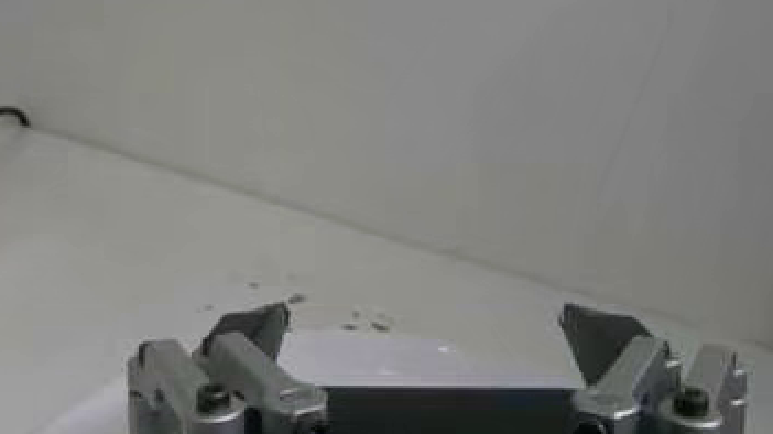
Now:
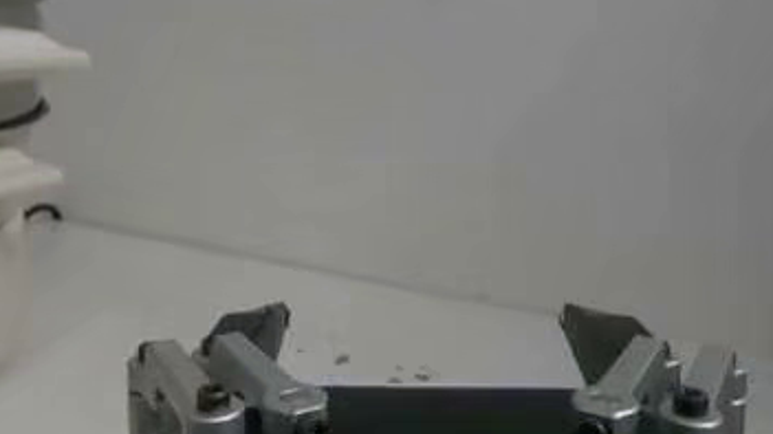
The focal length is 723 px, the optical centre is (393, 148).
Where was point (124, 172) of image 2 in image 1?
[96, 84]
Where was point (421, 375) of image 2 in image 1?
[379, 325]
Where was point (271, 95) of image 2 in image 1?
[257, 16]
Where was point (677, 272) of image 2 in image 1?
[665, 247]
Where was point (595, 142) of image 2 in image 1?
[595, 100]
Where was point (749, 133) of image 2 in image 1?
[762, 107]
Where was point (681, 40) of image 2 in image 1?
out of view
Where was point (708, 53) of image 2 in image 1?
[728, 16]
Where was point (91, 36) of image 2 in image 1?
out of view
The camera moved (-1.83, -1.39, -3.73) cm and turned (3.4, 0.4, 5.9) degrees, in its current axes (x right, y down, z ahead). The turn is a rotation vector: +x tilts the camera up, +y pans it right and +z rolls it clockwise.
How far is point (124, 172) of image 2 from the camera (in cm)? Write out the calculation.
Same point in image 1: (96, 84)
Lens distortion: small
Without the rotation = (96, 84) rotated by (-3.4, -0.4, -5.9) degrees = (88, 158)
Shift in x = 88 - 124 = -36 px
Pixels from centre = 88 - 393 = -305 px
Depth = (focal length · move right - pixels from centre · move ahead) / shift = (723 · (-1.83) - (-305) · (-3.73)) / (-36) = (-1323.09 - 1137.65) / (-36) = -2460.74 / (-36) = 68.4 cm
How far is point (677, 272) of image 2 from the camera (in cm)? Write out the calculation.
Same point in image 1: (665, 247)
Lens distortion: small
Without the rotation = (665, 247) rotated by (-3.4, -0.4, -5.9) degrees = (673, 262)
Shift in y = 262 - 272 = -10 px
Pixels from centre = 262 - 148 = 114 px
Depth = (focal length · move down - pixels from centre · move ahead) / shift = (723 · (-1.39) - 114 · (-3.73)) / (-10) = (-1004.97 - (-425.22)) / (-10) = -579.75 / (-10) = 58.0 cm
